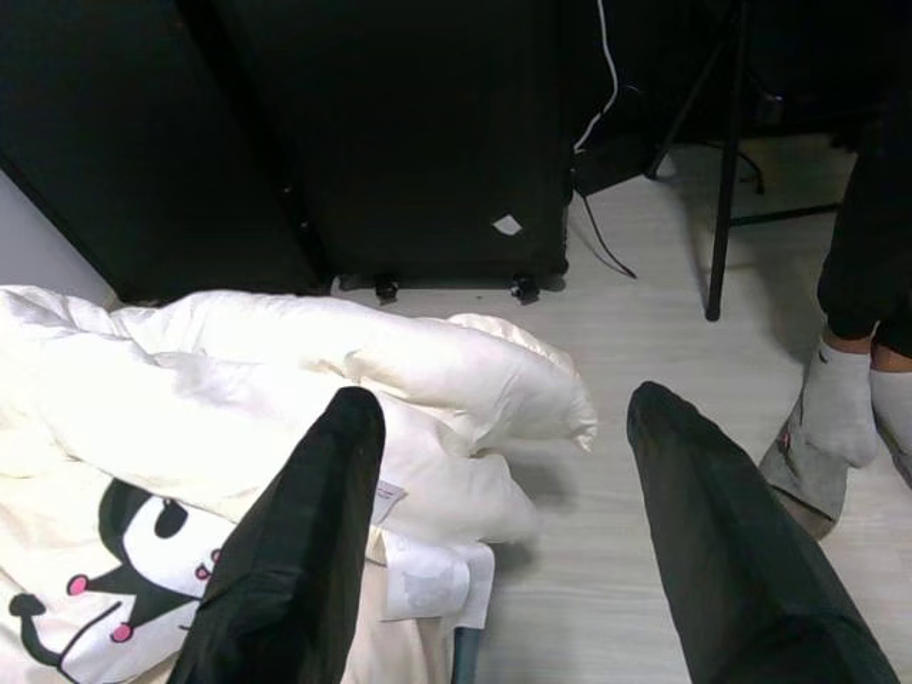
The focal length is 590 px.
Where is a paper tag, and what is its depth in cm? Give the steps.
Position in the image: (388, 495)
Edge pixels: (382, 521), (392, 485)
Span in pixels = sqrt((392 - 382)**2 + (521 - 485)**2) = 37 px
Real span ~ 2.3 cm
Distance = focal length * real span / span in pixels = 590 * 2.3 / 37 = 36.7 cm
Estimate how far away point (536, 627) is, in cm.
75.5
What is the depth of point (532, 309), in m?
1.081
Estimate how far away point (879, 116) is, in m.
0.589
